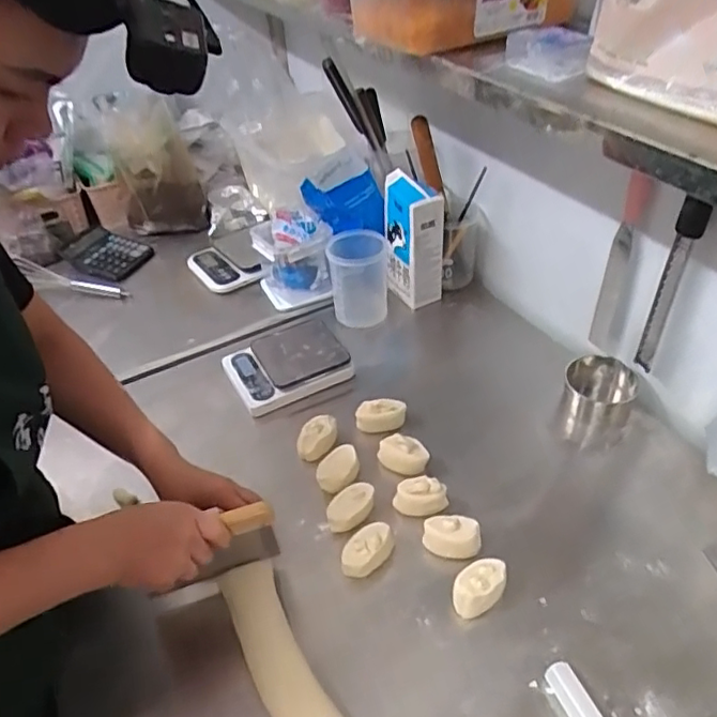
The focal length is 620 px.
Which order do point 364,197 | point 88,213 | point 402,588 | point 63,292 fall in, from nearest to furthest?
point 402,588 < point 364,197 < point 63,292 < point 88,213

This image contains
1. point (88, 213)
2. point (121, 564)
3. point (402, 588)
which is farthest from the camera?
point (88, 213)

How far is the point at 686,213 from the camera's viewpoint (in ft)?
2.229

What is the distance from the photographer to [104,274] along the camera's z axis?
125.0cm

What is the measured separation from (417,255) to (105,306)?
60.4cm

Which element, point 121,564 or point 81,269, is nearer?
point 121,564

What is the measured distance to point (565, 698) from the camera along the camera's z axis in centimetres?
59.2

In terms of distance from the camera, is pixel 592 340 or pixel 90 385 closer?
pixel 90 385

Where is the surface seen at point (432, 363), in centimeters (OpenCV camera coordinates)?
(12.7, 0.8, 105.6)

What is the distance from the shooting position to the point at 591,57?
1.779ft

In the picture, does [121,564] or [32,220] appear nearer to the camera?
[121,564]

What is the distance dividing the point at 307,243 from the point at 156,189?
0.483m

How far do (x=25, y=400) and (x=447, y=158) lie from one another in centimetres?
71.8

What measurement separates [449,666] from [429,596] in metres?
0.075

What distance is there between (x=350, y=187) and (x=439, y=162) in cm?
15.2

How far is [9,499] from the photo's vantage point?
0.494 meters

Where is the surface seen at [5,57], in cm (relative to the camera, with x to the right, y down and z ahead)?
(-20.3, -17.3, 36.0)

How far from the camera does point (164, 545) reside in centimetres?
57.5

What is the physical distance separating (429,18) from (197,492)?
595 mm

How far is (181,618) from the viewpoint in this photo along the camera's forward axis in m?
0.697

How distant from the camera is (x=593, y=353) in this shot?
88.0 cm

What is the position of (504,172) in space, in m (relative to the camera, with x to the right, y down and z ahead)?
(0.241, -0.306, 1.020)

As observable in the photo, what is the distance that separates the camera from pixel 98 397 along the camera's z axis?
73.2 cm
